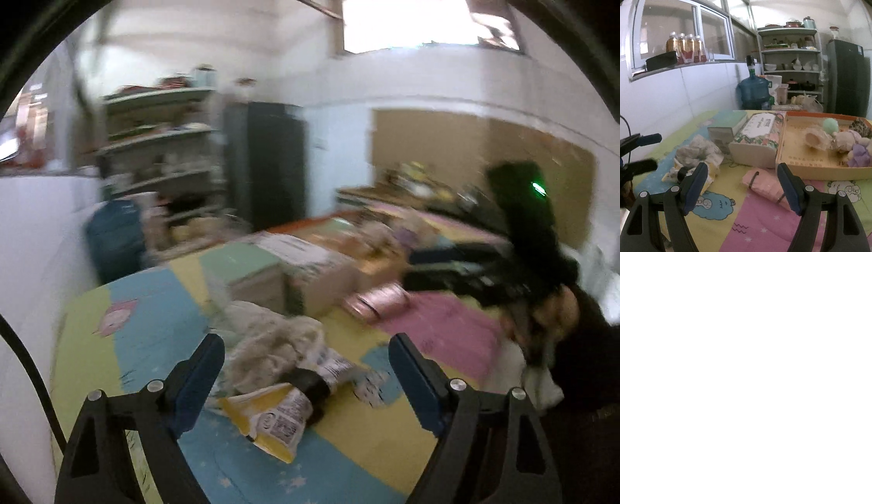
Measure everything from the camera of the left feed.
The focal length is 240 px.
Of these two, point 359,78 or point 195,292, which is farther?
point 359,78

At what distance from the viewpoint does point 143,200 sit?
1.01 m

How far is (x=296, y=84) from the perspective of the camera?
6.382 feet

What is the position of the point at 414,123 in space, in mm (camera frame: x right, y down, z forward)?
(771, -1068, 1360)

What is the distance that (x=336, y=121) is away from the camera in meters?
1.85

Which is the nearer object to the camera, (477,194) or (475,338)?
(475,338)

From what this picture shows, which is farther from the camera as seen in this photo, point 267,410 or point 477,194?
point 477,194

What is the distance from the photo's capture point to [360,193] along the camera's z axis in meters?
1.34

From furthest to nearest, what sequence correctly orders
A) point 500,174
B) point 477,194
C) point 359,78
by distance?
point 359,78 > point 477,194 > point 500,174

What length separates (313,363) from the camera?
0.17 metres

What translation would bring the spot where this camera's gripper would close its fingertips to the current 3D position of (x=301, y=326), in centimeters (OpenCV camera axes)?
(-0.5, 1.6, 7.8)

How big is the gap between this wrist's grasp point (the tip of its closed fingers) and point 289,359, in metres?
0.07

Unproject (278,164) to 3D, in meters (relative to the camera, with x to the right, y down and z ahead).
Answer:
(-0.271, -0.972, 2.003)

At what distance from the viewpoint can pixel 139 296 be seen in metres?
0.30

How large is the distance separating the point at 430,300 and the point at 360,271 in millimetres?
106

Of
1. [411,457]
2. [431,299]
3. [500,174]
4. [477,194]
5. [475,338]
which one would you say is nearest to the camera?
[411,457]

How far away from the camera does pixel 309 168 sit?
228.3 centimetres

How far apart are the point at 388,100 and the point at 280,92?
54.50 inches

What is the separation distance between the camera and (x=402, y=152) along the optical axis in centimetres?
152.4

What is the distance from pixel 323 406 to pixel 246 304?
0.335ft

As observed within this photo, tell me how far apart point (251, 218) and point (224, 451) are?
2.04 m

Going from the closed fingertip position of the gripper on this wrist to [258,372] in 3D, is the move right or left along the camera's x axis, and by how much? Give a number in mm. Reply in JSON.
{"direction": "left", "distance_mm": 35}

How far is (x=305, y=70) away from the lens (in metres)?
1.79

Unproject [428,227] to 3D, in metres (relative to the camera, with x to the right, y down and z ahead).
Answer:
(0.244, -0.088, 0.432)

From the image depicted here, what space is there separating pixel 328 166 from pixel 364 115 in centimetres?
63.6

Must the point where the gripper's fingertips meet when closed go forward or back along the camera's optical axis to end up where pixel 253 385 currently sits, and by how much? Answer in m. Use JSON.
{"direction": "forward", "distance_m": 0.021}

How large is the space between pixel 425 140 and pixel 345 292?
5.368 feet
